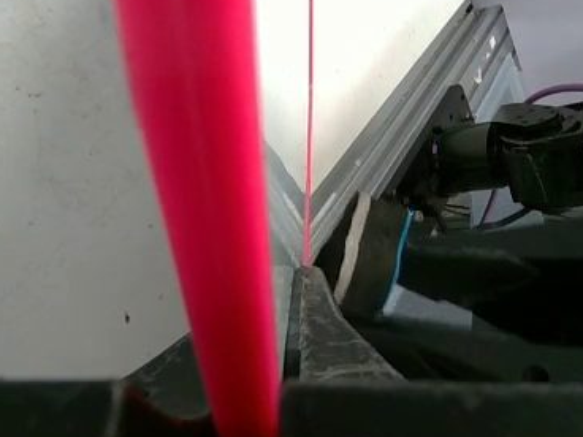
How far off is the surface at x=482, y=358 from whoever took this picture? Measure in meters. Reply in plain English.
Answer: It's about 0.204 meters away.
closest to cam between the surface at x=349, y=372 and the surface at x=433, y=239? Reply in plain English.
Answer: Going with the surface at x=349, y=372.
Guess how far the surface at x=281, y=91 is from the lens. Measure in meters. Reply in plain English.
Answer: 0.422 meters or so.
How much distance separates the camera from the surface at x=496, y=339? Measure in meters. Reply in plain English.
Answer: Around 0.205 meters.
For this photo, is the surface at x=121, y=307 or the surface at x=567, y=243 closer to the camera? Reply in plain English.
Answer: The surface at x=567, y=243.
